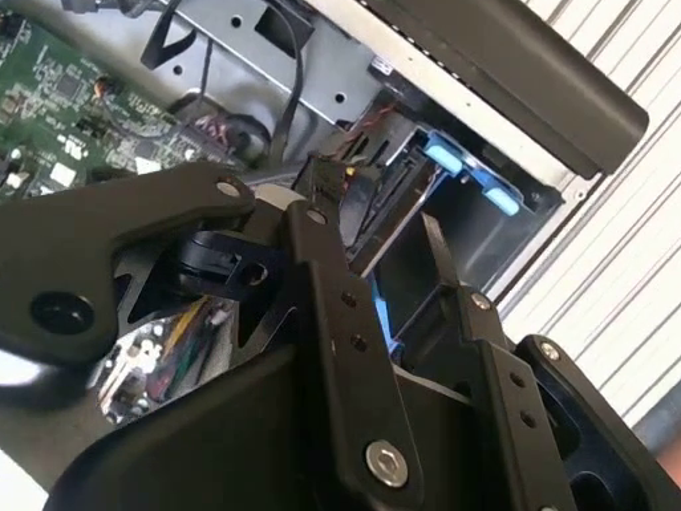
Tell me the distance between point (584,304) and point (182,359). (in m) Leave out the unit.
0.314
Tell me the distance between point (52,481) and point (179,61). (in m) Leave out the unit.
0.322
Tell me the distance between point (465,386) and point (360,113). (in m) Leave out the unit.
0.192
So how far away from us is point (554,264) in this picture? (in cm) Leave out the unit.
41.4
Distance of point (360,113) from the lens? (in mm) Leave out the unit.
264
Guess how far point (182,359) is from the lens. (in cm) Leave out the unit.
33.5
